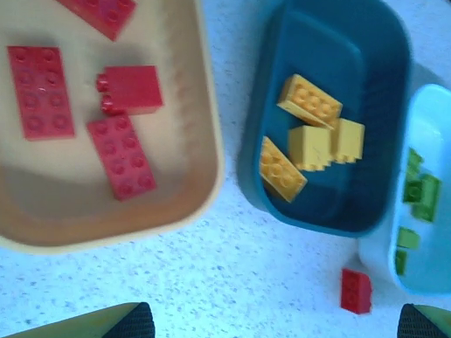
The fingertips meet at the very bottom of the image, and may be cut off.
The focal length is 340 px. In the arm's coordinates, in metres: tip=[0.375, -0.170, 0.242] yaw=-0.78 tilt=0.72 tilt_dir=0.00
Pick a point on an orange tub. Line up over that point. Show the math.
Orange tub: pixel (106, 224)
Spot straight below the gripper: (134, 238)
Error right in the picture ≈ -0.025 m
Error up in the picture ≈ 0.014 m
Picture right, in the arm's axes = (cos(yaw), sin(yaw)) = (cos(-0.78), sin(-0.78)) = (0.711, -0.703)
Picture up, in the arm's axes = (-sin(yaw), cos(yaw)) = (0.703, 0.711)
Move = error right × picture right + error up × picture up = -0.025 × (0.711, -0.703) + 0.014 × (0.703, 0.711) = (-0.008, 0.028) m
New position = tip + move = (0.375, -0.170) + (-0.008, 0.028) = (0.367, -0.142) m
Length of the move = √((-0.008)² + 0.028²) = 0.029 m
Lined up already (within 0.02 m)? 0.029 ≥ 0.02, so no
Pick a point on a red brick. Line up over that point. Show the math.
Red brick: pixel (356, 290)
Spot straight below the gripper: (134, 238)
Error right in the picture ≈ 0.234 m
Error up in the picture ≈ -0.071 m
Picture right, in the arm's axes = (cos(yaw), sin(yaw)) = (cos(-0.78), sin(-0.78)) = (0.711, -0.703)
Picture up, in the arm's axes = (-sin(yaw), cos(yaw)) = (0.703, 0.711)
Move = error right × picture right + error up × picture up = 0.234 × (0.711, -0.703) + (-0.071) × (0.703, 0.711) = (0.116, -0.215) m
New position = tip + move = (0.375, -0.170) + (0.116, -0.215) = (0.491, -0.385) m
Length of the move = √(0.116² + (-0.215)²) = 0.244 m
Lined up already (within 0.02 m)? 0.244 ≥ 0.02, so no
